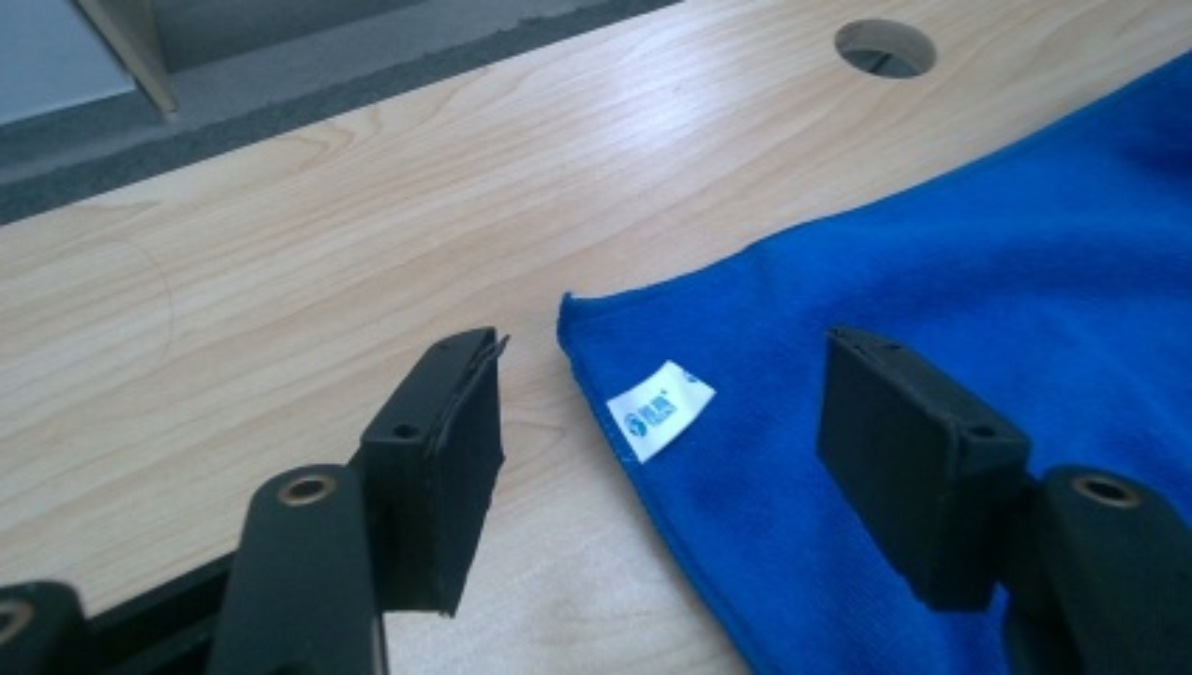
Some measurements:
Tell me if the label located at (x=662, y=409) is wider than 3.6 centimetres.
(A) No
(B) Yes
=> (A)
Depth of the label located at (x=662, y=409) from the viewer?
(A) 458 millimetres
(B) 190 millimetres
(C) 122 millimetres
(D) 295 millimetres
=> (B)
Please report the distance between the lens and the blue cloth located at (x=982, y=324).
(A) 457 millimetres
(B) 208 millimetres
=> (B)
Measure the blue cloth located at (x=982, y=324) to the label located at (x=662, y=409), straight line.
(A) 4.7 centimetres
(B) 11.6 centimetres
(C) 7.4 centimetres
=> (B)
